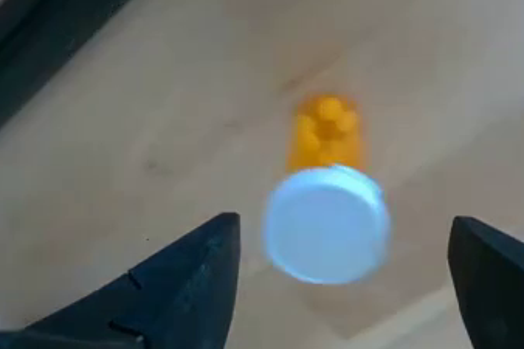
Query: sideways offset the black frame rail seen at column 34, row 39 vs gripper
(Unit: cm)
Result: Left: 9.2 cm.
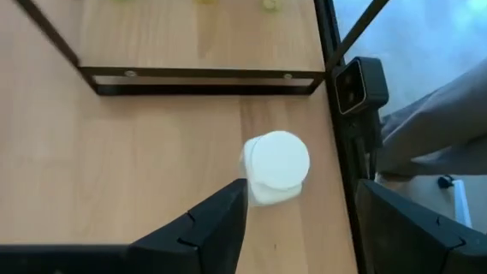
Query: sideways offset the white medicine bottle seen at column 276, row 164 vs gripper
(Unit: cm)
Result: Left: 1.0 cm.
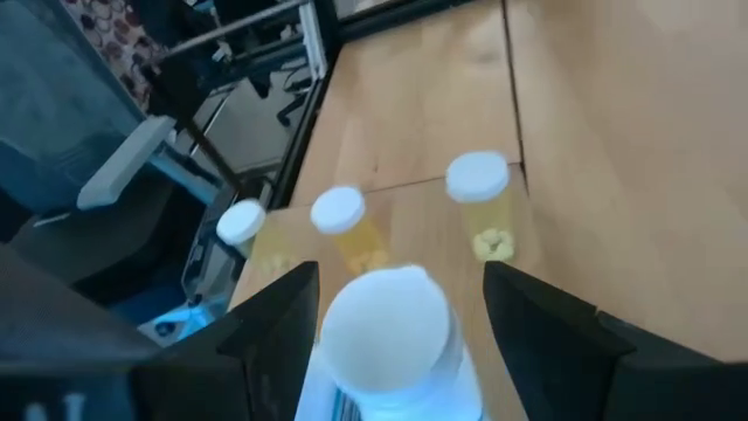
Query: sideways offset the chunky white bottle seen at column 386, row 322 vs gripper
(Unit: cm)
Result: Left: 0.7 cm.
